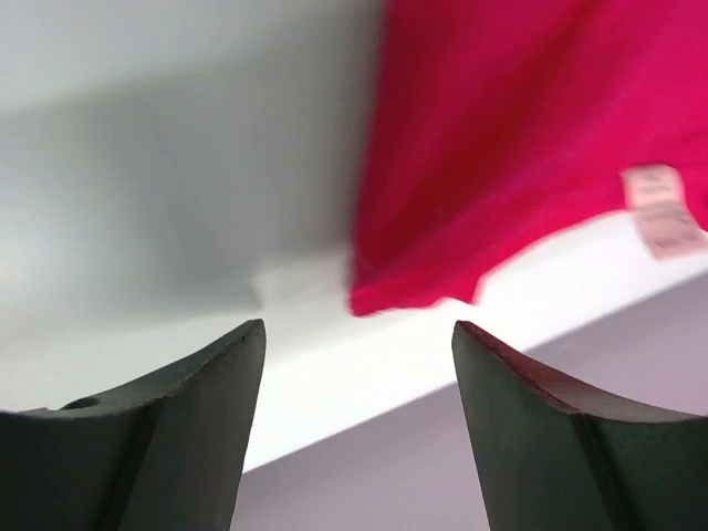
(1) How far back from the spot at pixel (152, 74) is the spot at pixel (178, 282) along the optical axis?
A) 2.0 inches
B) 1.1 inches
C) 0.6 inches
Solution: A
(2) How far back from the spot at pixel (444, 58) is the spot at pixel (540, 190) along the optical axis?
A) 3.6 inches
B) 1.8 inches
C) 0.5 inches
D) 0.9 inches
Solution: B
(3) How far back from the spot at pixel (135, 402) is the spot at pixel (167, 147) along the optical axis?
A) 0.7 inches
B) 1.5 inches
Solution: B
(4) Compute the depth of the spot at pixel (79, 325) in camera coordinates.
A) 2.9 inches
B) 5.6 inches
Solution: B
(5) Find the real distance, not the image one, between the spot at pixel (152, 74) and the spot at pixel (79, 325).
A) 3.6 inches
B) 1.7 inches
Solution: A
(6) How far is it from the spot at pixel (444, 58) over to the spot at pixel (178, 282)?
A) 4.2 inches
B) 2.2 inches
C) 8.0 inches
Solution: A
